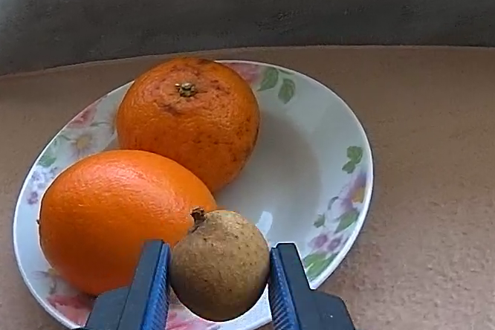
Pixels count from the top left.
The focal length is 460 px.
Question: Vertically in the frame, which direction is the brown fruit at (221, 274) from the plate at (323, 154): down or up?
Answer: down

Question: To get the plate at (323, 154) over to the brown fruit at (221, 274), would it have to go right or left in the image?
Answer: left

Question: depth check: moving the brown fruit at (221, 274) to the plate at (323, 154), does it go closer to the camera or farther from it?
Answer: farther

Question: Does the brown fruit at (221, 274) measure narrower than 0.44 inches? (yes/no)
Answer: no

